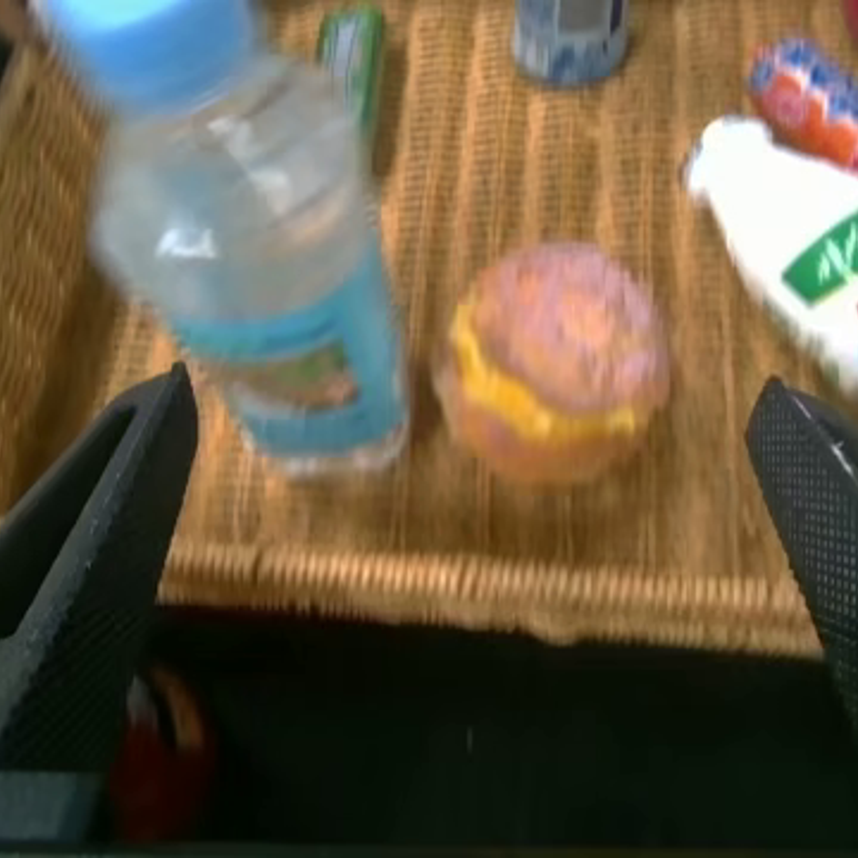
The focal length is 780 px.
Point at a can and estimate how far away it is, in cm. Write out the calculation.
Location: (570, 39)
Opposite edges: (513, 42), (628, 42)
Apparent size = 628 - 513 = 115 px
Actual size ≈ 4.7 cm
Depth = focal length * actual size / apparent size = 780 * 4.7 / 115 = 31.9 cm
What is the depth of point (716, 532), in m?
0.261
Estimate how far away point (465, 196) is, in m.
0.324
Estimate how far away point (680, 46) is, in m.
0.341
